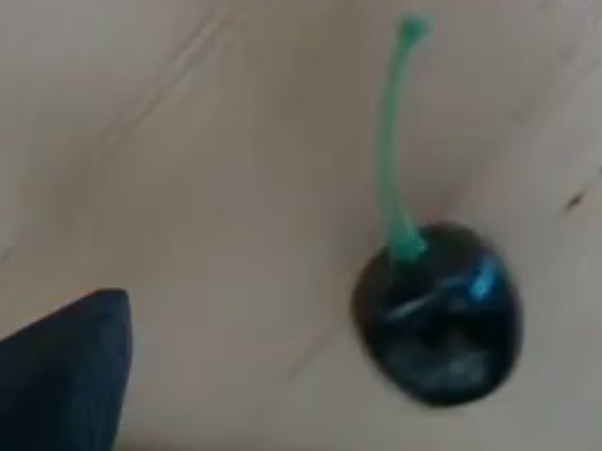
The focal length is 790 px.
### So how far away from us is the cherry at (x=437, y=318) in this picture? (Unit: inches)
About 4.3 in from the camera.

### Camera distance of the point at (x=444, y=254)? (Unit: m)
0.112 m from the camera.

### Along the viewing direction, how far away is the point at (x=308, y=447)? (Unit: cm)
Approximately 13.0 cm.

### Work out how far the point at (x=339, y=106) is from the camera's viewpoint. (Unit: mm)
Roughly 114 mm.

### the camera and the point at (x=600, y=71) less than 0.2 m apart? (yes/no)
Yes.

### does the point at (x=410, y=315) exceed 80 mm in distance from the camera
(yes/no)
Yes.

